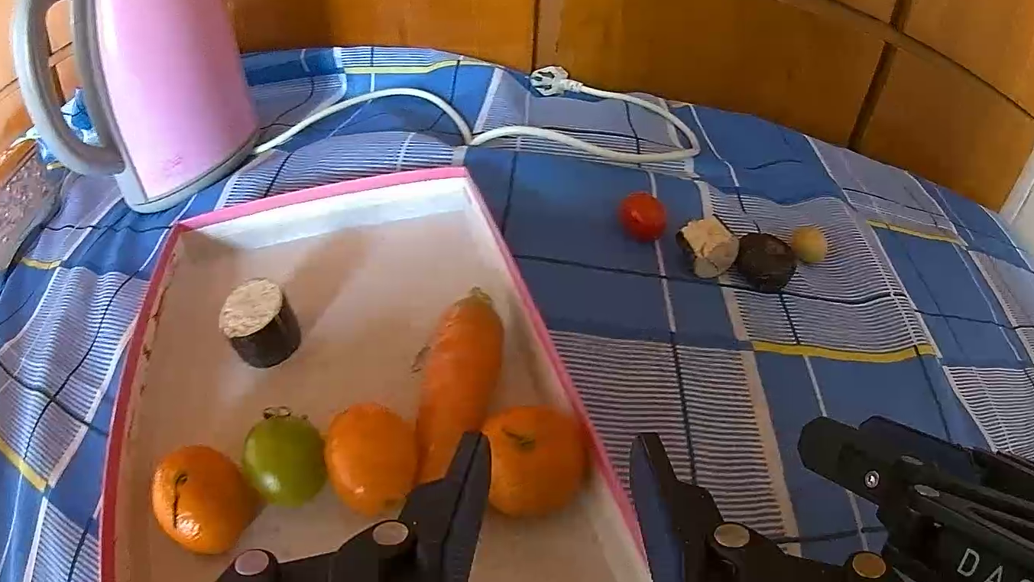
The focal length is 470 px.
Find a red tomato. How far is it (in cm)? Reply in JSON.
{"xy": [643, 216], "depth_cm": 27.3}
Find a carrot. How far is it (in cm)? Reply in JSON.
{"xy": [461, 377], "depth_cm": 16.9}
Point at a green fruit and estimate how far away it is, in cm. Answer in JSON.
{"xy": [285, 461], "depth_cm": 13.5}
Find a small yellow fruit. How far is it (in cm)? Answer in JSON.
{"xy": [808, 243], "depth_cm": 28.2}
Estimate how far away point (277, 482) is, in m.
0.13
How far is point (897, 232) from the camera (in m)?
0.34
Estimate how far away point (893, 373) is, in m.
0.23
